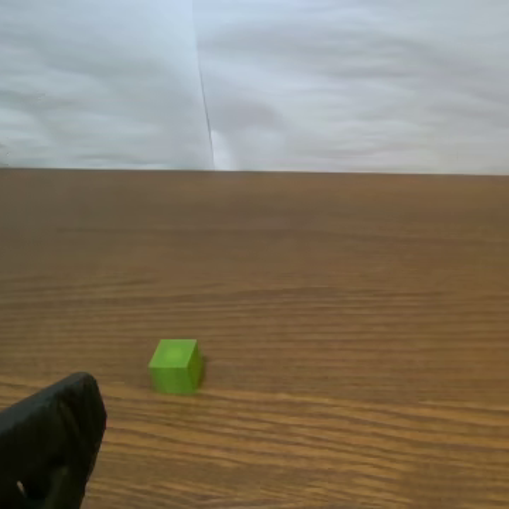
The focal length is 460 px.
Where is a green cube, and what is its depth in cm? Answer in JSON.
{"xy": [176, 365], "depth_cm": 30.6}
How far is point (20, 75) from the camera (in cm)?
61.9
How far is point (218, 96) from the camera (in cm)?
60.7
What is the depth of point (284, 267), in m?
0.45
